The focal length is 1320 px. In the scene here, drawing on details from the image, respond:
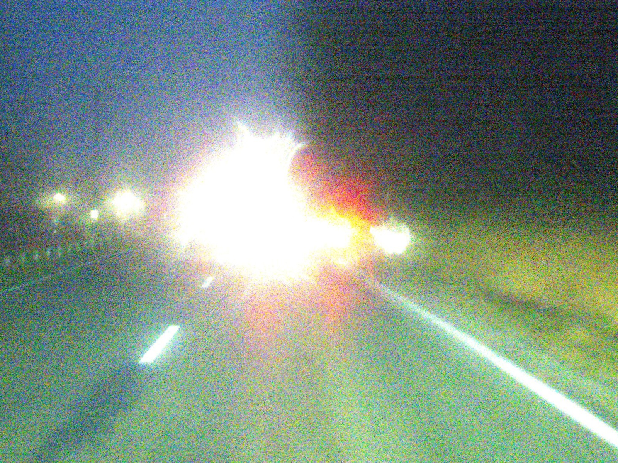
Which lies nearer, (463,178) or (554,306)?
(554,306)

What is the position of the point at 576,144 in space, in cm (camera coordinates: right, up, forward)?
(623, 202, 3077)

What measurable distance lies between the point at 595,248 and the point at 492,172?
18.5m

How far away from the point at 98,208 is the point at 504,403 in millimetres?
53181

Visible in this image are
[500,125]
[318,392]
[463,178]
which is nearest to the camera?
[318,392]

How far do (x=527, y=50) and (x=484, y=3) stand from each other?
174 centimetres

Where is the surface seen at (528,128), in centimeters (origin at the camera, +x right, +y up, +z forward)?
(601, 280, 3607)

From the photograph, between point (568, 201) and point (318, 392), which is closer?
point (318, 392)

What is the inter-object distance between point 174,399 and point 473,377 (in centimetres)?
324

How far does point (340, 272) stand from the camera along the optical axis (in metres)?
30.0

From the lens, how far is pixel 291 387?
39.0ft

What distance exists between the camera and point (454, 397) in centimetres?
1131

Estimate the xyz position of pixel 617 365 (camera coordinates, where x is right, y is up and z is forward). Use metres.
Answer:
(2.74, -1.19, 11.74)

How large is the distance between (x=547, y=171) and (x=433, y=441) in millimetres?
25647

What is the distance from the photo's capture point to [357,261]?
3001 cm

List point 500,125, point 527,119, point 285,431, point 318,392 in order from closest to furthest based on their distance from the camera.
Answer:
point 285,431
point 318,392
point 527,119
point 500,125

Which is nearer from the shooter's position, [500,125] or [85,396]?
[85,396]

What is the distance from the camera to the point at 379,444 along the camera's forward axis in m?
9.28

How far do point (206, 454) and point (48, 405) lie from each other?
2.78 meters

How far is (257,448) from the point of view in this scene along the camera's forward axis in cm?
899

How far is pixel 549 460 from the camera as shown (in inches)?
342

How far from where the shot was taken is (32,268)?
1285 inches

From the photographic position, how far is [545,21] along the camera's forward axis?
2947cm
